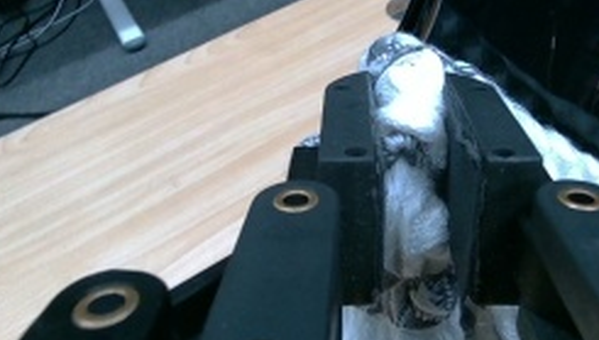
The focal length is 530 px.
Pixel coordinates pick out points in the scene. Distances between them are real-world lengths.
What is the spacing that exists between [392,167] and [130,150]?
1.059 ft

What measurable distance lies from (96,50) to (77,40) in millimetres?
110

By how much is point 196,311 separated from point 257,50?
0.395m

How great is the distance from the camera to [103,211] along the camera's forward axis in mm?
359

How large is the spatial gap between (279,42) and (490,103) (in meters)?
0.374

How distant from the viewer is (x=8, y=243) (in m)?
0.356

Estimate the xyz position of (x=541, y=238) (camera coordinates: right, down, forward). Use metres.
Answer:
(0.034, 0.010, 0.071)

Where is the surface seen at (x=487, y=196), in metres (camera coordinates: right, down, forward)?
(0.029, 0.004, 0.078)

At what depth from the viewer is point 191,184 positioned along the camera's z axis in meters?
0.361

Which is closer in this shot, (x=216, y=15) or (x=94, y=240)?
(x=94, y=240)

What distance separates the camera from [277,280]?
62 mm

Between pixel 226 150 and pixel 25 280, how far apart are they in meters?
0.139

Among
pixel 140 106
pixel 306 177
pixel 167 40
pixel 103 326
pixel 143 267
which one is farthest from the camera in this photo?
pixel 167 40

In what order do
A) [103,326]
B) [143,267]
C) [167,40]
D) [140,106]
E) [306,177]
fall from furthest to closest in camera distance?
[167,40] > [140,106] > [143,267] > [306,177] > [103,326]

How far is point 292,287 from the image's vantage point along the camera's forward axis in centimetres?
6.1

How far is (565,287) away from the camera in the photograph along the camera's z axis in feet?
0.204

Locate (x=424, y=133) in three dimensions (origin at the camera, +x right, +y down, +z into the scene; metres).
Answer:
(0.024, -0.007, 0.100)

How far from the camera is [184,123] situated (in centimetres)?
40.4

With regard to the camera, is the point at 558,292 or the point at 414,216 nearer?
the point at 558,292

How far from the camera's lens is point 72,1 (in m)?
1.918

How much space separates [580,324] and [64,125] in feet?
1.391

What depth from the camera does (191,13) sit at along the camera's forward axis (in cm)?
177.0

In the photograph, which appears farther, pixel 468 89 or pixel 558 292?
pixel 468 89
